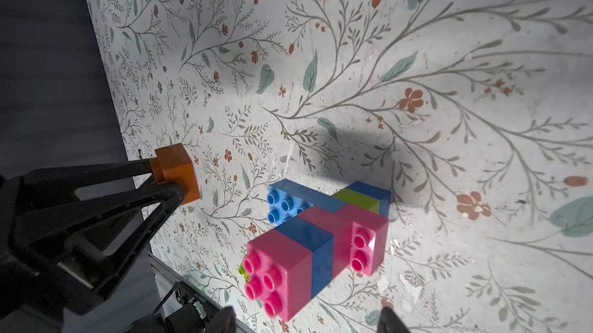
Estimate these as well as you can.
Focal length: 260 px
(1) In this photo, would you say the pink end brick @ [277, 263] is down or up from the lime-green brick @ [347, 195]?
Solution: Down
(2) Check this for me: is the pink end brick @ [277, 263] wider than 1.8 centimetres? (Y/N)
Solution: Y
(3) What depth direction, closer to the camera or farther from it, takes the lime-green brick @ [347, 195] to the pink end brick @ [277, 263]?
Solution: Closer
